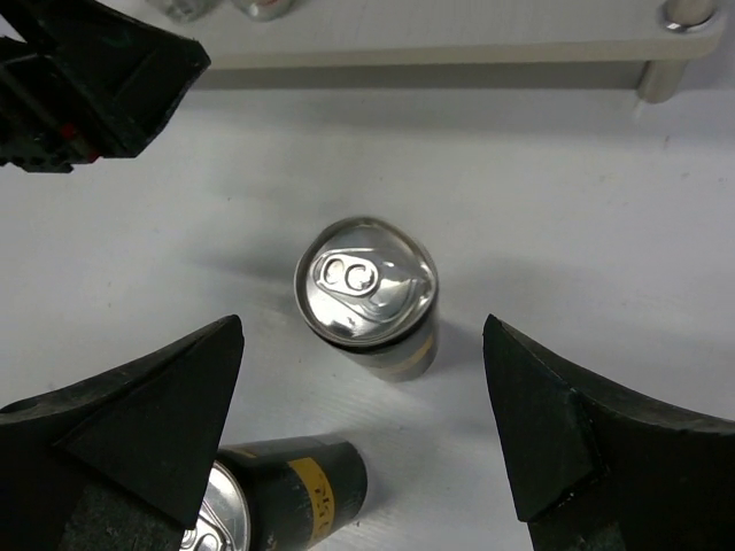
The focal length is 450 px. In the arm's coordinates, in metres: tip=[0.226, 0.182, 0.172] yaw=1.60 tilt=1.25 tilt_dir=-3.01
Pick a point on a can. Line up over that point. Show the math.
Can: pixel (365, 281)
Going straight down, the gripper lands at: (383, 344)
Error right in the image: about -0.005 m
Error up in the image: about 0.024 m
Image right, in the arm's axes = (cos(yaw), sin(yaw)) = (cos(1.60), sin(1.60)) = (-0.029, 1.000)
Image up, in the arm's axes = (-sin(yaw), cos(yaw)) = (-1.000, -0.029)
Move = error right * image right + error up * image up = -0.005 * (-0.029, 1.000) + 0.024 * (-1.000, -0.029) = (-0.024, -0.006) m
New position = tip + move = (0.226, 0.182) + (-0.024, -0.006) = (0.202, 0.176) m
Distance to move = sqrt((-0.024)^2 + (-0.006)^2) = 0.025 m
Lined up already (within 0.02 m)? 0.025 >= 0.02, so no
